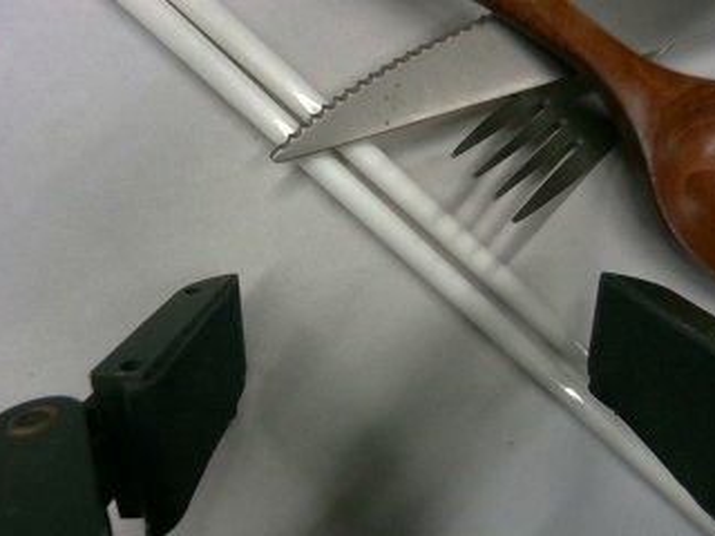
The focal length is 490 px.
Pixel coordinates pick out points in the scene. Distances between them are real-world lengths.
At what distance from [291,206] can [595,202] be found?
71mm

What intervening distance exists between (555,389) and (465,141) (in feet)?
0.198

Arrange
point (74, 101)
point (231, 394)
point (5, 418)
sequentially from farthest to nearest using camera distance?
point (74, 101)
point (231, 394)
point (5, 418)

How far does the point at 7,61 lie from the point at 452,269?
0.110 metres

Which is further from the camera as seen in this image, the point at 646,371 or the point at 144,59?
the point at 144,59

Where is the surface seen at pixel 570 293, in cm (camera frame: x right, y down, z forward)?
(5.0, 0.6, 11.0)

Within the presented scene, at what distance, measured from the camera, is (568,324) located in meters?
0.110

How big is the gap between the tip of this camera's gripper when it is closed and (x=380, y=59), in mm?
57

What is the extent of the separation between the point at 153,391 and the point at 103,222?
6.2 centimetres

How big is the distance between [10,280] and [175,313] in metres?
0.057

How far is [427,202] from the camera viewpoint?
110 mm

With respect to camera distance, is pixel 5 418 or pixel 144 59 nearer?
pixel 5 418

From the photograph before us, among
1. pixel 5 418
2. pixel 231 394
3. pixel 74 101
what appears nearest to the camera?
pixel 5 418

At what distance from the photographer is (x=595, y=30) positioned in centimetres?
9.5

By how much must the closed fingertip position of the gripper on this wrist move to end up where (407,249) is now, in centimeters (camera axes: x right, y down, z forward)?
(-0.3, -1.2, -0.3)

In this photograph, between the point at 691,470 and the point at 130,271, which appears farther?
the point at 130,271

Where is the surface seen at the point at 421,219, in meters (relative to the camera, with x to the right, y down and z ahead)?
(0.015, -0.011, 0.110)

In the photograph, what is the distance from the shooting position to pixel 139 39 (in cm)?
11.2

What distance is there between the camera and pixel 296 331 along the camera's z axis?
109mm

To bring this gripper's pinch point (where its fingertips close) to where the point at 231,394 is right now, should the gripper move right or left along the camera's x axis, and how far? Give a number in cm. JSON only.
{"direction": "left", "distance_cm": 3.8}

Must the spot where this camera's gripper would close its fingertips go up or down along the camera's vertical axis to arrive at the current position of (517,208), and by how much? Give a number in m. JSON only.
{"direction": "up", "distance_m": 0.021}

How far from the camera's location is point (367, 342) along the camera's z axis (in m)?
0.109

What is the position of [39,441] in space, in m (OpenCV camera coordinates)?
(-0.037, 0.020, 0.058)

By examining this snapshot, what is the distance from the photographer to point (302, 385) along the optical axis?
0.108 meters

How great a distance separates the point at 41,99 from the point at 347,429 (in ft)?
0.329

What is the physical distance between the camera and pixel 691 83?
97mm

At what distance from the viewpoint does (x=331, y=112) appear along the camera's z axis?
4.01 inches
